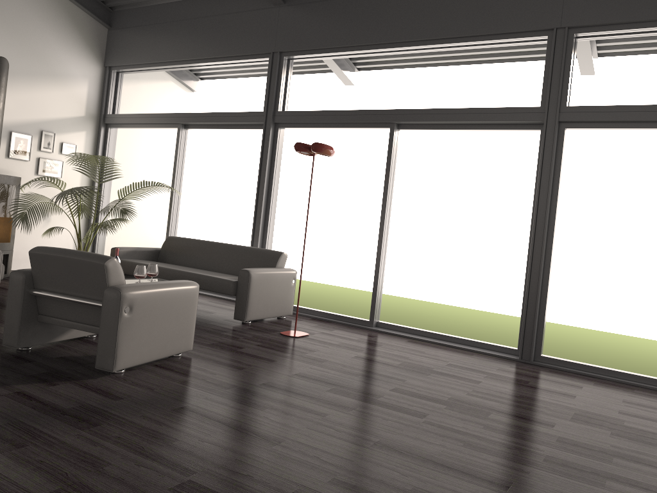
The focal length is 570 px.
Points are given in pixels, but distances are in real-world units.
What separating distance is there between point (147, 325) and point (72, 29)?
6.12m

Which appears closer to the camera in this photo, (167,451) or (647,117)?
(167,451)

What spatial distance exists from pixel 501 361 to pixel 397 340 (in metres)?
1.00

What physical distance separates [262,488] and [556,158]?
4.15 meters

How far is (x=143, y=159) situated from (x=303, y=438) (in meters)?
7.49

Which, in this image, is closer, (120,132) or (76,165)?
(76,165)

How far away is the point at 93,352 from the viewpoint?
155 inches

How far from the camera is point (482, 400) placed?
3.79 meters

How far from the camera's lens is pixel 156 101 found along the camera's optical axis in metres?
9.46

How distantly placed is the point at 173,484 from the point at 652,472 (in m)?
2.31

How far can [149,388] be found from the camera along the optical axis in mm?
3283

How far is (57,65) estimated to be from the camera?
26.0 ft

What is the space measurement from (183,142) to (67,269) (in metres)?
4.48

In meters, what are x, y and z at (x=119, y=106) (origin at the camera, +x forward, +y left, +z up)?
(8.67, 3.19, 1.80)

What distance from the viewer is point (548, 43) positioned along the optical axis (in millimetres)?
5271

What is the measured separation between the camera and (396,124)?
241 inches

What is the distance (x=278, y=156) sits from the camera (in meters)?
6.95

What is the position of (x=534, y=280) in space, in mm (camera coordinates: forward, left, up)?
(5198, -1880, -515)

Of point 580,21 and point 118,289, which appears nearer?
point 118,289

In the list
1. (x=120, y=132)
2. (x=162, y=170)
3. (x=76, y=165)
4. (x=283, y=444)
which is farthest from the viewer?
(x=162, y=170)

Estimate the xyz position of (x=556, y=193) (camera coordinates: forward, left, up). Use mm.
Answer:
(5199, -2086, 283)

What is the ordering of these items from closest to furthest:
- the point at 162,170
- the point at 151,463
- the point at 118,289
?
the point at 151,463 → the point at 118,289 → the point at 162,170

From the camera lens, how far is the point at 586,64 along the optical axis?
6573mm
